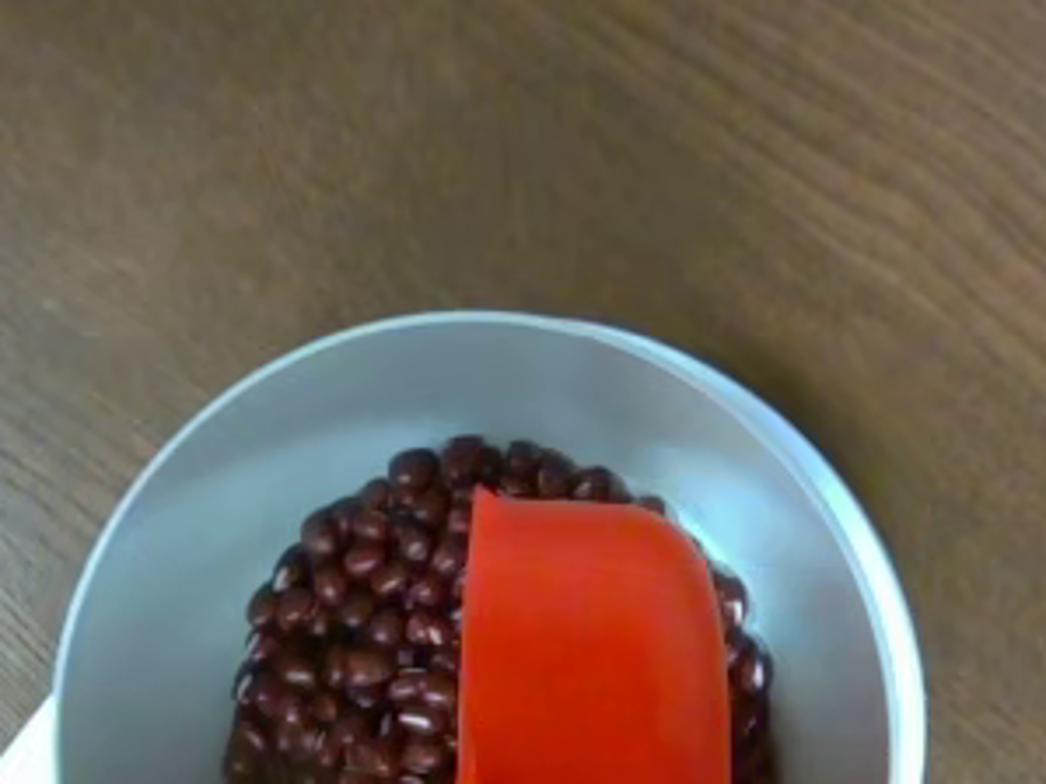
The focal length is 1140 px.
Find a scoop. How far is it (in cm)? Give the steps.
Pixel: (596, 698)
Edge pixels: (458, 737), (727, 753)
Apparent size = sqrt((727 - 458)**2 + (753 - 737)**2) = 269 px
True size ~ 2.7 cm
Depth = focal length * true size / apparent size = 1140 * 2.7 / 269 = 11.4 cm
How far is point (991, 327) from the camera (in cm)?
23.4
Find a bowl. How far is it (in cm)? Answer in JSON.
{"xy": [407, 379], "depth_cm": 17.8}
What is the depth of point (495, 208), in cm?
25.5
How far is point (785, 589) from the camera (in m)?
0.190
